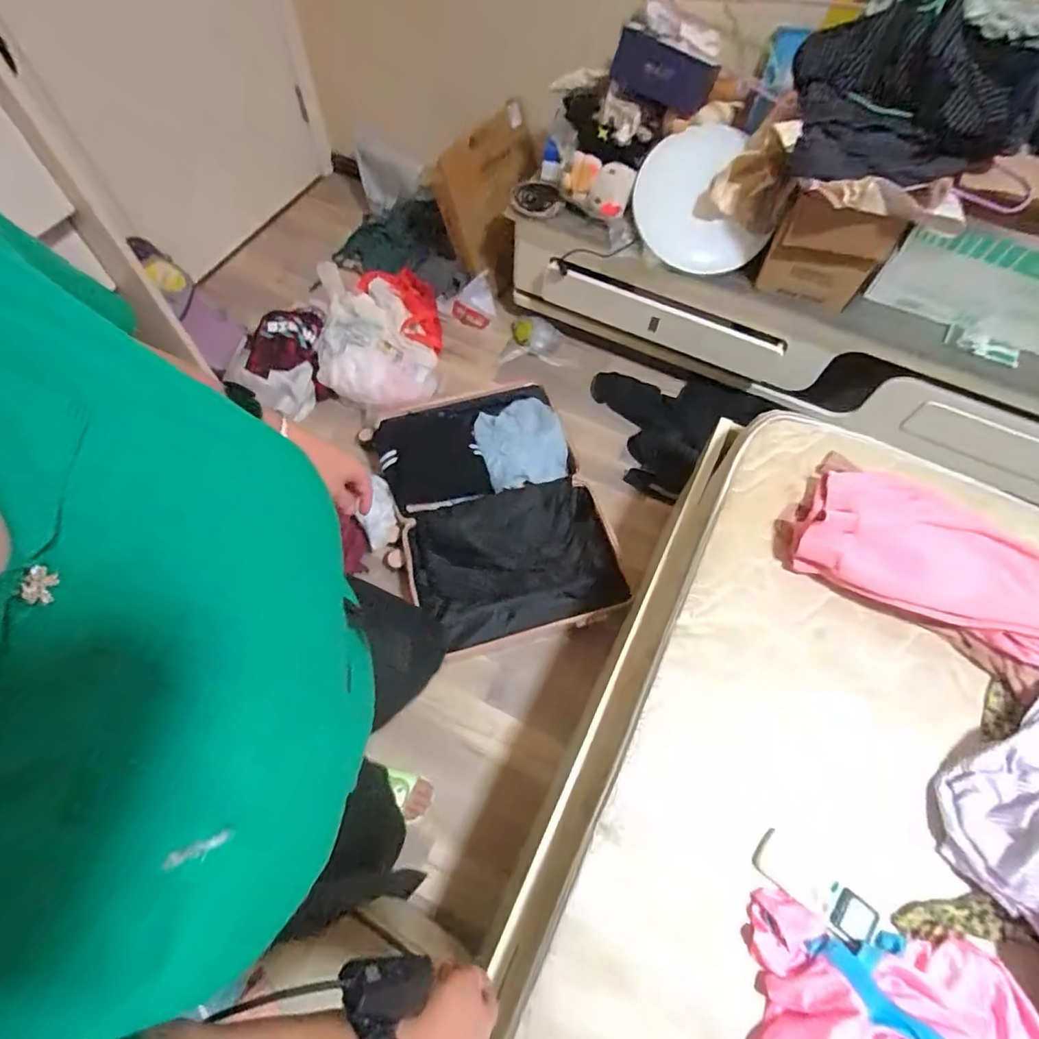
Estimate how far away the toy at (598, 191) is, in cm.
143.6
